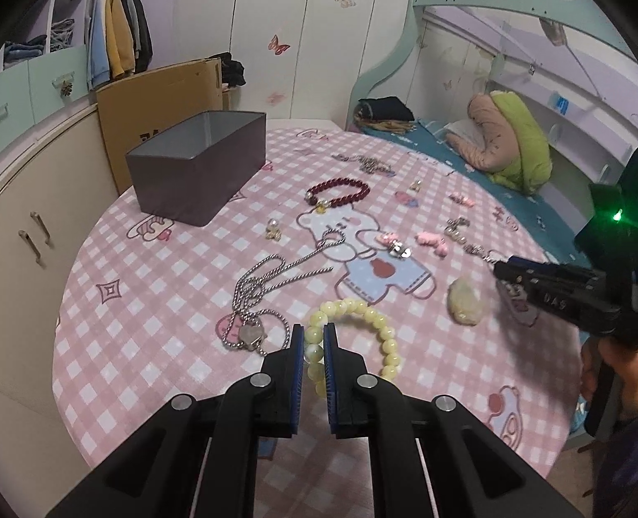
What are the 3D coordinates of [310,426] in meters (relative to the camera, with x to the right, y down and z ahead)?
(-0.004, 0.089, 0.115)

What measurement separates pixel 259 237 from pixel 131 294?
0.378 feet

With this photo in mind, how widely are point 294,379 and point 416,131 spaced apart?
5.801 ft

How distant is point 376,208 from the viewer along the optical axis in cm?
26.0

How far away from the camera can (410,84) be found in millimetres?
1373

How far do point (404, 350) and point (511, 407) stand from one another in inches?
3.99

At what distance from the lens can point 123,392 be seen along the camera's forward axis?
0.105 m

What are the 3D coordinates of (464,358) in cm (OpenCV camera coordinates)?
(10.4, 7.0, 15.1)

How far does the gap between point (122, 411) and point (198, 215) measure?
0.166 metres

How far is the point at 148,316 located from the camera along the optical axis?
0.474 feet

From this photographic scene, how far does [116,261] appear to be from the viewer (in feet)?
0.563

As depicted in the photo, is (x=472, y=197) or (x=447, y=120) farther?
(x=447, y=120)

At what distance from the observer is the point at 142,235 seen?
0.196 meters

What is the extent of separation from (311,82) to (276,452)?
1670 mm

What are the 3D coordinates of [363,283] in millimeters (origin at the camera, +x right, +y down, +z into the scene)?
(33, 18, 189)

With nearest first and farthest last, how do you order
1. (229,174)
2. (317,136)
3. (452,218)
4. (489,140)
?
(229,174)
(452,218)
(317,136)
(489,140)

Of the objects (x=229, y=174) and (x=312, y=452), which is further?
(x=229, y=174)

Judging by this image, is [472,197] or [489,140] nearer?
[472,197]

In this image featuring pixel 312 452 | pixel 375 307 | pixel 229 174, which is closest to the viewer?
pixel 312 452

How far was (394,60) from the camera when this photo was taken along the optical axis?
122.1cm

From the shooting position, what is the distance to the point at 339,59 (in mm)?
1202

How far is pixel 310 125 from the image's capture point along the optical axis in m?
1.362

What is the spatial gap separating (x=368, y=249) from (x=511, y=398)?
0.567 ft
